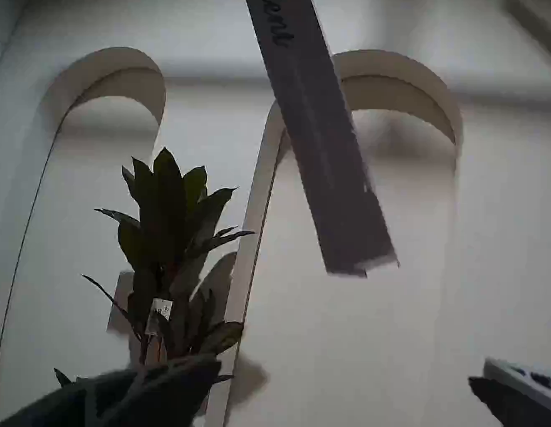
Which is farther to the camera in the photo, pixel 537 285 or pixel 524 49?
pixel 524 49

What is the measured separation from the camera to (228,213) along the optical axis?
5.395 feet

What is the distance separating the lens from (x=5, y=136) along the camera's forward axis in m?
2.137

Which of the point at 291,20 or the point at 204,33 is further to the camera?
the point at 204,33

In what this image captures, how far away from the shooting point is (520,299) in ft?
4.070

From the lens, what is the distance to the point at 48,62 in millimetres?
2207

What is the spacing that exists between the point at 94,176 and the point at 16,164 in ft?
1.290

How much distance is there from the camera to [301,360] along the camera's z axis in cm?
158.8

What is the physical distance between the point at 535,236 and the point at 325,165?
1.410m

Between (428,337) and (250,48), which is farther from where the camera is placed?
(250,48)

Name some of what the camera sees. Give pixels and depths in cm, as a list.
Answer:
- grey hardcover book (312,107): 19.7 cm

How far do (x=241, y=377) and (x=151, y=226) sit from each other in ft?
2.393

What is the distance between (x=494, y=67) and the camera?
1513mm

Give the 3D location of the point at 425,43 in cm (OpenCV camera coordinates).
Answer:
(60.8, -72.0, 163.0)

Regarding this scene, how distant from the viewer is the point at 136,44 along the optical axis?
2.059 m

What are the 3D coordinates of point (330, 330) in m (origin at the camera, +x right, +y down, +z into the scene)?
(0.209, 0.469, 1.587)

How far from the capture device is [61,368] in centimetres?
186.2

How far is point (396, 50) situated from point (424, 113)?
0.295m
